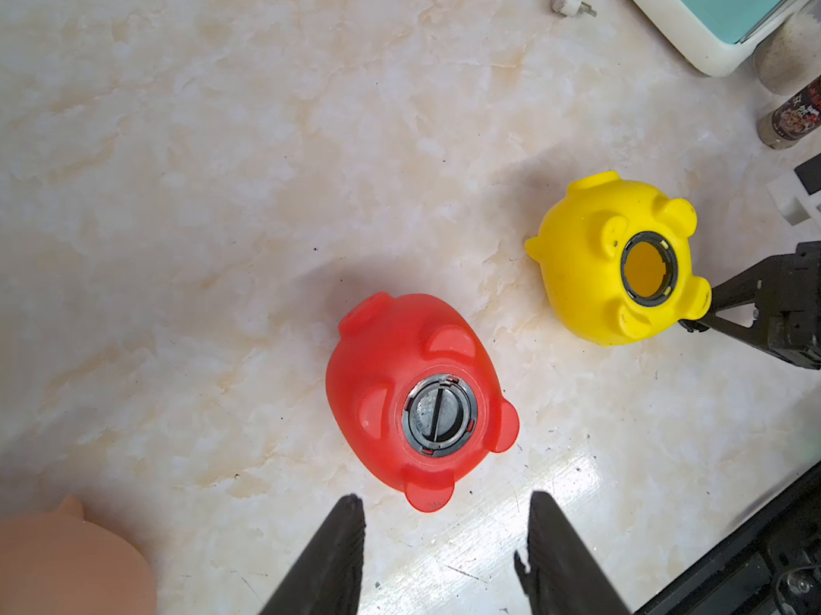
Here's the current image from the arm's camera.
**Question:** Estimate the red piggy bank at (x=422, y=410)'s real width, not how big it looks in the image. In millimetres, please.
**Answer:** 113

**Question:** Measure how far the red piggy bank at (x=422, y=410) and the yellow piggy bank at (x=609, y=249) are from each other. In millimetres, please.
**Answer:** 145

